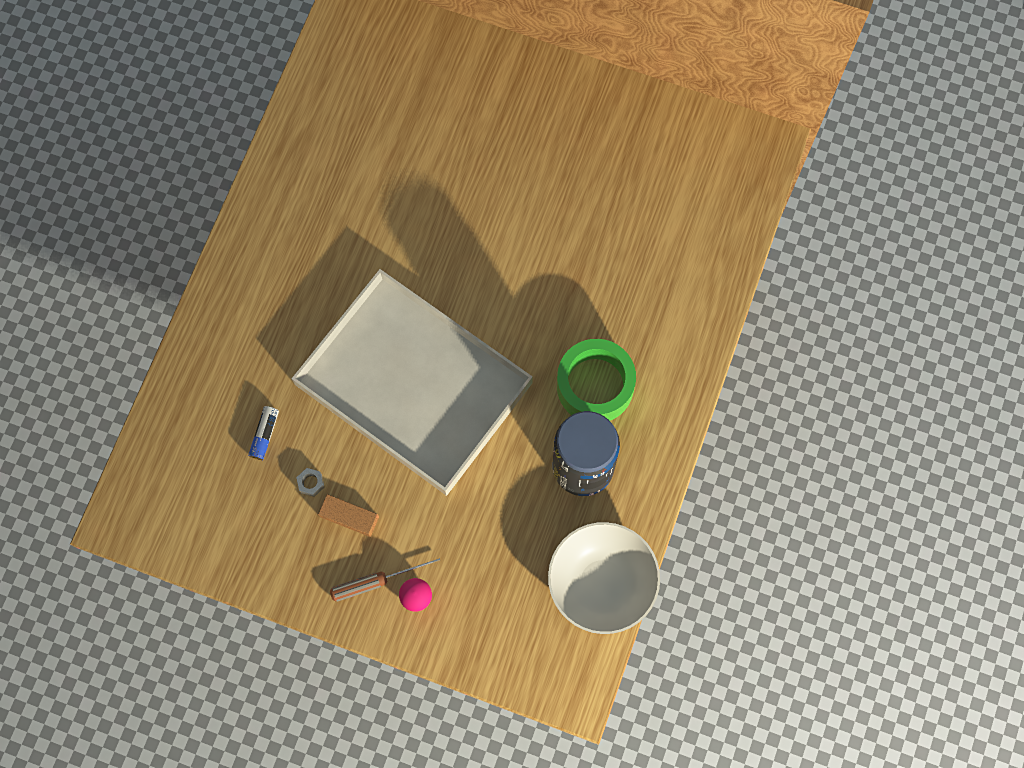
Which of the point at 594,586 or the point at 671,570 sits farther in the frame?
the point at 671,570

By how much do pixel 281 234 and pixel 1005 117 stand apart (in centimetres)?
145.1

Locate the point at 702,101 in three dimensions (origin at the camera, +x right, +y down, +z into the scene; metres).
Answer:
(0.272, -0.403, 2.131)

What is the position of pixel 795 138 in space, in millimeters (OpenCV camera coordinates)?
(401, -347, 2114)

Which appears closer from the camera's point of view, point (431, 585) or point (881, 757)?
point (431, 585)

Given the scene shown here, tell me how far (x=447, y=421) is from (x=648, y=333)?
0.300 m

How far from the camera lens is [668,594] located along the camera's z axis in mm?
2552

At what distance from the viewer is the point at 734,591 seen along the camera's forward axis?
2.552 metres

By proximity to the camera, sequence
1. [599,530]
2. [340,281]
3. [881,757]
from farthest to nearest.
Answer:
[881,757] > [340,281] > [599,530]

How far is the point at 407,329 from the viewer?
6.700 feet

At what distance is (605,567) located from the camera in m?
1.951

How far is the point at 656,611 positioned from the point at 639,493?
2.031 ft

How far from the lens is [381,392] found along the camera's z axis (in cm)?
201.9

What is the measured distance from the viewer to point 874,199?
2741 mm

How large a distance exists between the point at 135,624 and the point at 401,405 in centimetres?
82.2

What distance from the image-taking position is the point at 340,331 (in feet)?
6.701

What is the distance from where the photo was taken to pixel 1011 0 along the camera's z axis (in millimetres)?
2846

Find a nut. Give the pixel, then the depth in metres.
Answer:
[308, 474], 1.980 metres
